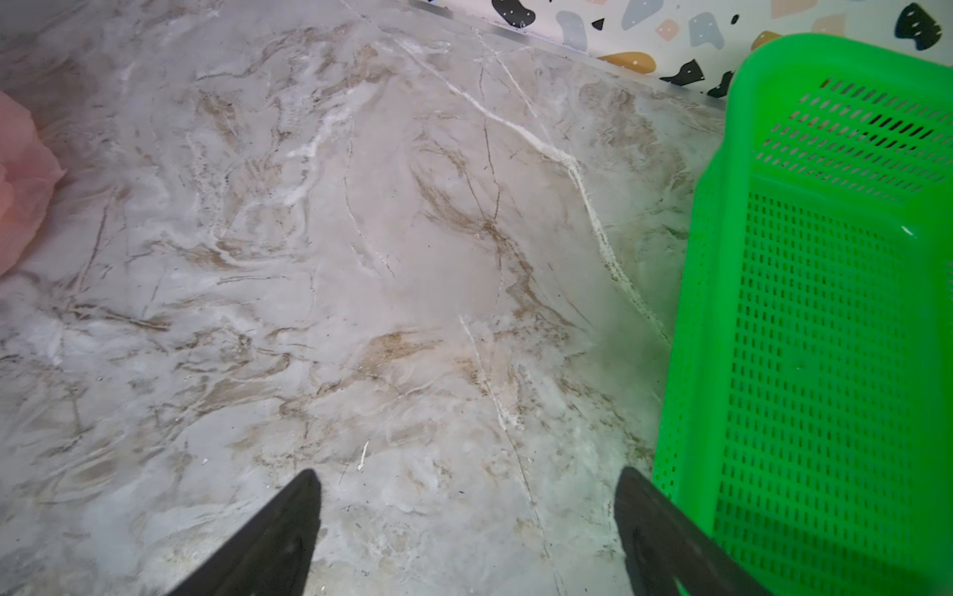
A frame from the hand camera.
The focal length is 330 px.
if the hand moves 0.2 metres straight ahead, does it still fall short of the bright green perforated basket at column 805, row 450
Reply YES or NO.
NO
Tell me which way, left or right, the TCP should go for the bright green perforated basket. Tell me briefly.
Looks like right.
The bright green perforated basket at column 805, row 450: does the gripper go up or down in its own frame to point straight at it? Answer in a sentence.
It's down.
